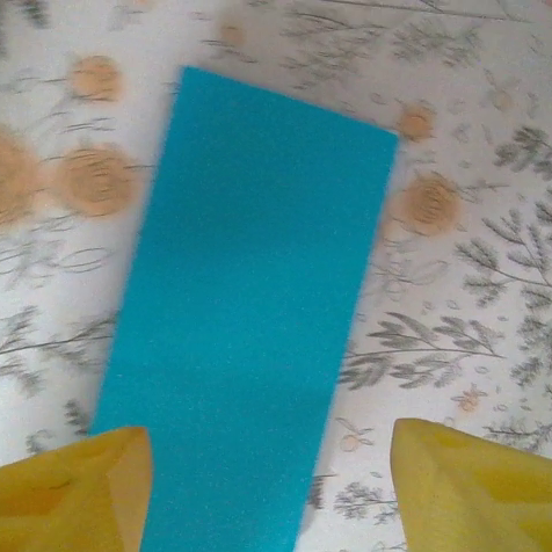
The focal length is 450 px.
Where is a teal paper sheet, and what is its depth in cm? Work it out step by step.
Location: (256, 237)
Endpoints: (124, 301), (341, 357)
Apparent span = sqrt((341 - 124)**2 + (357 - 301)**2) = 224 px
Real span ~ 9.6 cm
Depth = focal length * real span / apparent span = 450 * 9.6 / 224 = 19.3 cm
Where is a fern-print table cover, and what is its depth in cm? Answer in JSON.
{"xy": [492, 333], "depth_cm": 22.2}
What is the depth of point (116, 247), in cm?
18.0
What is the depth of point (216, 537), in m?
0.19
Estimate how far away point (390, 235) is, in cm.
20.7
